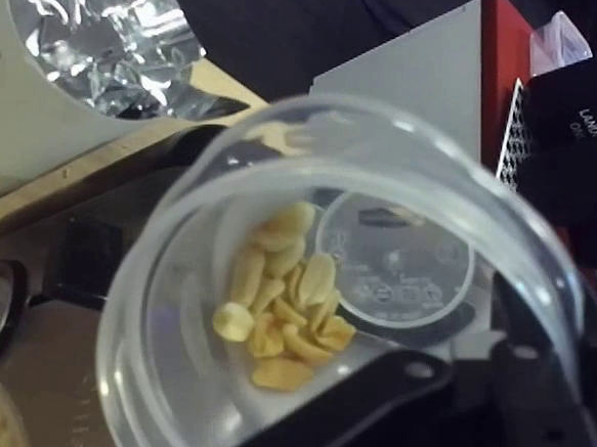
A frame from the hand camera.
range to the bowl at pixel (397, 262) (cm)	17.2
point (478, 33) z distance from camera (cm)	159.8
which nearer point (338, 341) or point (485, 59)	point (338, 341)
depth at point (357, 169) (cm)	15.1
